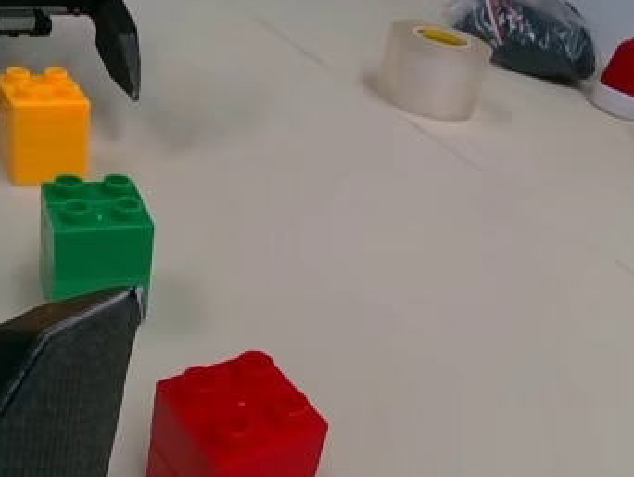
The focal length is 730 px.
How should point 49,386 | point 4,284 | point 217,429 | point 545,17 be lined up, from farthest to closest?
1. point 545,17
2. point 4,284
3. point 217,429
4. point 49,386

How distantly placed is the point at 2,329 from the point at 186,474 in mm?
105

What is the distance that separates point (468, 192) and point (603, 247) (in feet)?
0.26

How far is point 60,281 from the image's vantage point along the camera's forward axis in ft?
0.78

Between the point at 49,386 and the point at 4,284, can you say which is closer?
the point at 49,386

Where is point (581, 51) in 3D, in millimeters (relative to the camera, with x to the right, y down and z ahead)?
(245, -173, 667)

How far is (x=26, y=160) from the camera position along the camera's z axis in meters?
0.31

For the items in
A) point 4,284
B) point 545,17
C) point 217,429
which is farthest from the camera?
point 545,17

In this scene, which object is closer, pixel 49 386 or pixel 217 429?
pixel 49 386

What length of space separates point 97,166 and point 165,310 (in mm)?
107

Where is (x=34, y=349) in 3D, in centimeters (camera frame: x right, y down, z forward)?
(-2.8, 1.1, 7.3)

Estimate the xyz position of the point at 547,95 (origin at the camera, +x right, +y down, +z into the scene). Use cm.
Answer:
(20.0, -12.3, 62.5)

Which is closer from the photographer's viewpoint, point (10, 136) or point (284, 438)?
point (284, 438)

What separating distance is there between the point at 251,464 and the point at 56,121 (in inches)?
7.64

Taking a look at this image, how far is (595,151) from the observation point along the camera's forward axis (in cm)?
52.0

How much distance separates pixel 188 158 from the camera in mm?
363

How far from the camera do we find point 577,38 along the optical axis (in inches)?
26.35

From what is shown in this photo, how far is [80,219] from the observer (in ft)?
0.77

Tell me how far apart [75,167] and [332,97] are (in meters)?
0.22

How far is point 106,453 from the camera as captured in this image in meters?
0.09

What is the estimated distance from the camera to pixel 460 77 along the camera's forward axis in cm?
49.3

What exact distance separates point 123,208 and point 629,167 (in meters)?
0.38

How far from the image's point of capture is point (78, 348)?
0.08 metres
